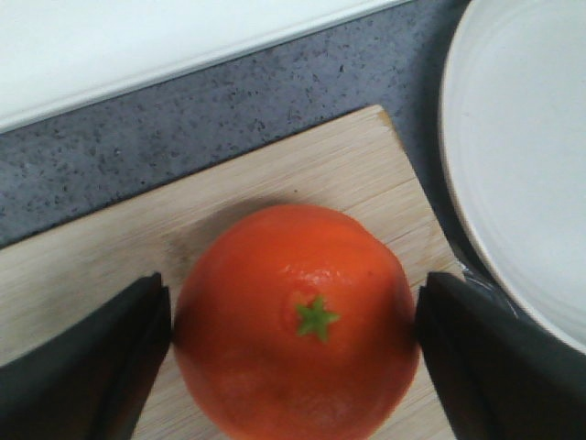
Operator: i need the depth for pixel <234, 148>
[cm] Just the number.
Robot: 18.4
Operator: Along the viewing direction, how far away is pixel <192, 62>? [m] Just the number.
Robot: 0.175
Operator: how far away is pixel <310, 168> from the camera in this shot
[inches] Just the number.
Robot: 6.8
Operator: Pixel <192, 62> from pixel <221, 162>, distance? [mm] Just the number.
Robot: 40
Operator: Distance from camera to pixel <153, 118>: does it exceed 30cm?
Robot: no
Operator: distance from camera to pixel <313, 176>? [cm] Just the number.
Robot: 17.3
